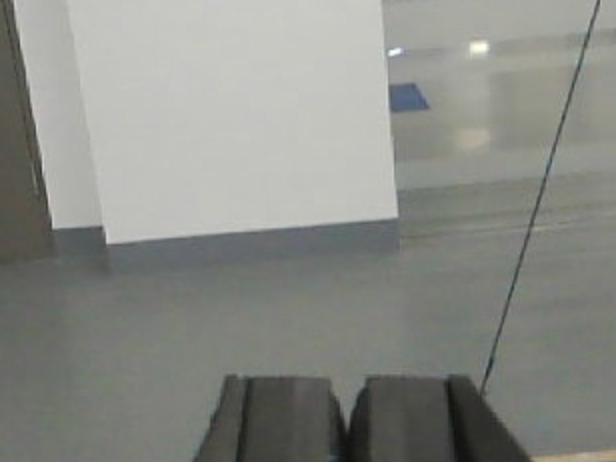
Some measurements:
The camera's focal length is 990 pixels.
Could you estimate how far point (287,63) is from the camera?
309.6 centimetres.
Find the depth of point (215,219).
Close to 325.1 centimetres.
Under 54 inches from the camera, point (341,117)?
No
